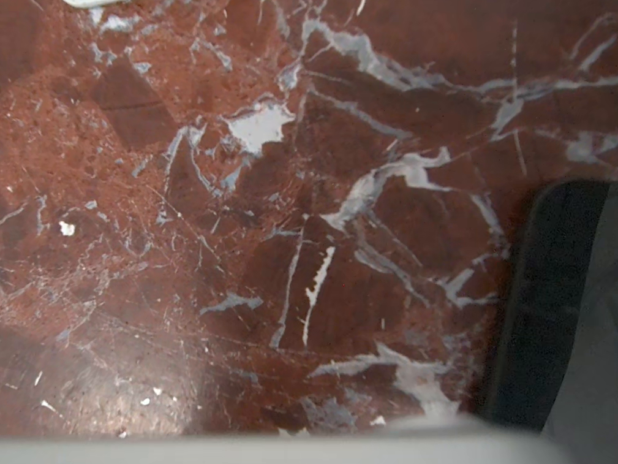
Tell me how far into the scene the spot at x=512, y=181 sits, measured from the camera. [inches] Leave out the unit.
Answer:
5.6
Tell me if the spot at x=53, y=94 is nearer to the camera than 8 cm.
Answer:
nope
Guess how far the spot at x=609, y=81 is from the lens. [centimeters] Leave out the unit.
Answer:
14.2
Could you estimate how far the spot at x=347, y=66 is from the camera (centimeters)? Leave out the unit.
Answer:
13.9
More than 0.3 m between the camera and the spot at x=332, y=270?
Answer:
nope
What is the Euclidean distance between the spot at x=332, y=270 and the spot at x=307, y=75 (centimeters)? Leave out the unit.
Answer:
6.1
